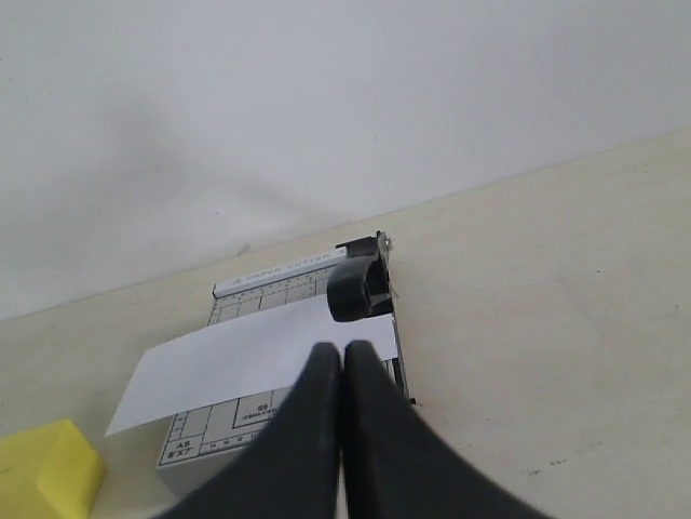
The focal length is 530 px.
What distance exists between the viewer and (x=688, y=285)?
41.6 cm

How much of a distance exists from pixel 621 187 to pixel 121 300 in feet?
2.078

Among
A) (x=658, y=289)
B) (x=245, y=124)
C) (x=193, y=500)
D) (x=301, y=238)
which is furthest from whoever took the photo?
(x=301, y=238)

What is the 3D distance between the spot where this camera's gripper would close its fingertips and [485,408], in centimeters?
29.2

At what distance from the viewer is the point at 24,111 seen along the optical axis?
619 millimetres

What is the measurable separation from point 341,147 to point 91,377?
38.2 centimetres

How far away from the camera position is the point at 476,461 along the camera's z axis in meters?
0.347

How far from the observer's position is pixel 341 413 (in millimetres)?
97

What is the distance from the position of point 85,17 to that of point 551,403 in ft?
1.877

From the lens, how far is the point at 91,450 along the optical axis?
17.24 inches

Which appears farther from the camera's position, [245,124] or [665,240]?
[245,124]

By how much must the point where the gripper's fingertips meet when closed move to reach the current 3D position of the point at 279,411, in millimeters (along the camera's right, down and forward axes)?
(-10, -4, -34)

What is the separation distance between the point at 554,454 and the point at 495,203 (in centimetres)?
34.2

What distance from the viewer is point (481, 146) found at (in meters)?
0.644

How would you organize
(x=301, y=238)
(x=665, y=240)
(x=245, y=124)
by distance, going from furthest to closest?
1. (x=301, y=238)
2. (x=245, y=124)
3. (x=665, y=240)

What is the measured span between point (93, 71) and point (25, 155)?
0.145m

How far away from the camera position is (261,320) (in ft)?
1.643

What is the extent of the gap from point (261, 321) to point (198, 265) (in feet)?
0.884

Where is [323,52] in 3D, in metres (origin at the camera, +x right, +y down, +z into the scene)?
(-0.023, -0.201, 0.584)

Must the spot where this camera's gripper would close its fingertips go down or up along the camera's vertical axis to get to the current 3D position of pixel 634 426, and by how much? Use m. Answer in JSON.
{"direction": "down", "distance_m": 0.085}

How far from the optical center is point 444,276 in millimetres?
533

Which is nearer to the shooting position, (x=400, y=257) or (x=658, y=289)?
(x=658, y=289)

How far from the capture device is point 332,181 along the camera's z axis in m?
0.668

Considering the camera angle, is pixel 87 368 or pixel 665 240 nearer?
pixel 665 240

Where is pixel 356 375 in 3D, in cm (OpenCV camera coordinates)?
(0.2, 2.6, 9.8)

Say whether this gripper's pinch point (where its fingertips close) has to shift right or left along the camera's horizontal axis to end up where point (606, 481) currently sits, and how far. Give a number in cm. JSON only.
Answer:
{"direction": "right", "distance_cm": 15.1}

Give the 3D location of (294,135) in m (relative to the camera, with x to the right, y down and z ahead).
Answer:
(-0.059, -0.120, 0.635)
